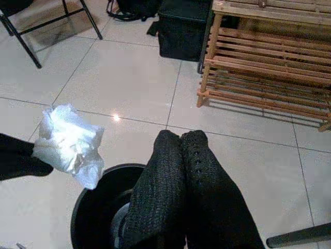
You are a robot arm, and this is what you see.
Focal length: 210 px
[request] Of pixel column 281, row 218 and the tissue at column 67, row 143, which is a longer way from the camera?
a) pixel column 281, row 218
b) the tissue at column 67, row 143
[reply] a
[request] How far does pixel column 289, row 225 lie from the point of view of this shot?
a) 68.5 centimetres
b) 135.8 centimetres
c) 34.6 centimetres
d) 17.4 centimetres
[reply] a
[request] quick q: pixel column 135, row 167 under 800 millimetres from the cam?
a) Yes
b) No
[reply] a
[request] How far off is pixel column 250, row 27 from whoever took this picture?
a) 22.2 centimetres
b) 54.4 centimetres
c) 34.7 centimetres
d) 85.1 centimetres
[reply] d
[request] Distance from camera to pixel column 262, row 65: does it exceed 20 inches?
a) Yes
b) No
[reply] a
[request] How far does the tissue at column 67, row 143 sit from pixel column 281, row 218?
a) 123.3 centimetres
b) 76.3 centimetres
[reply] b
